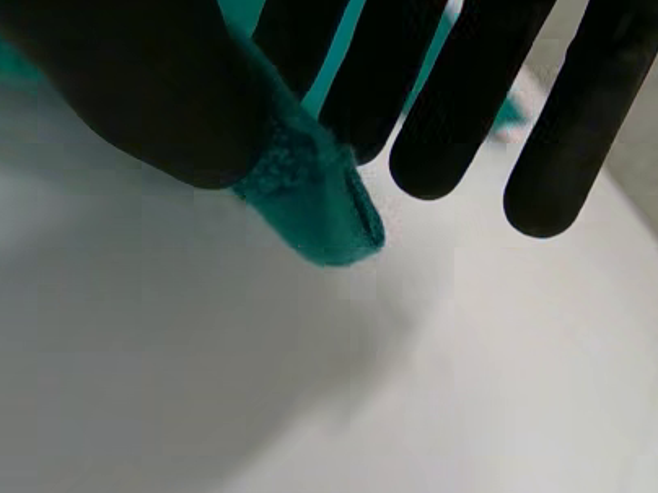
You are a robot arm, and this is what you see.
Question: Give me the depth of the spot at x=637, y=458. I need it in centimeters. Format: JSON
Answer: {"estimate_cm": 27.8}

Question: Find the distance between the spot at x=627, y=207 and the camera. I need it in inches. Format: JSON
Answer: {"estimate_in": 20.5}

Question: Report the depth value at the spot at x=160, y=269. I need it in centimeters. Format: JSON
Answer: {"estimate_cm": 16.2}

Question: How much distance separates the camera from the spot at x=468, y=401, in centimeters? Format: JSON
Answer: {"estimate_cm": 21.7}

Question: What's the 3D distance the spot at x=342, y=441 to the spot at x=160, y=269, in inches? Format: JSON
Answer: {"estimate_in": 2.6}

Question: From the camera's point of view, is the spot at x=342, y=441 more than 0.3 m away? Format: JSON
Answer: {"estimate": false}

